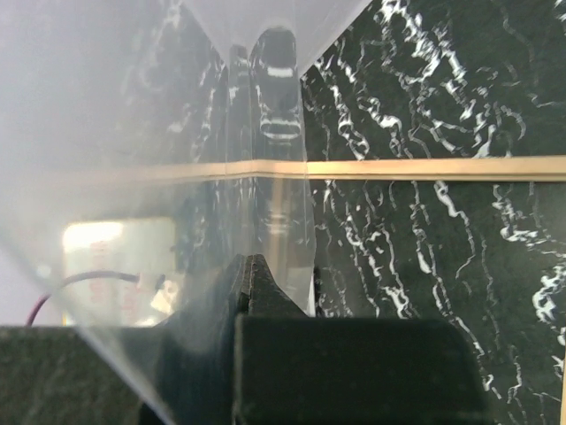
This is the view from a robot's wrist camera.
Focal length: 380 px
I'm wondering how far the surface at 308,145 is from the surface at 379,247.
(a) 21.3 cm (b) 12.1 cm
(a) 21.3 cm
I'm wondering how far the surface at 503,151 is from the surface at 374,162.
(a) 4.0 cm (b) 8.0 cm (c) 16.1 cm
(c) 16.1 cm
I'm wondering how far the surface at 530,184 is from the surface at 502,178.
(a) 5.0 cm (b) 2.6 cm (c) 0.7 cm (d) 1.3 cm
(b) 2.6 cm
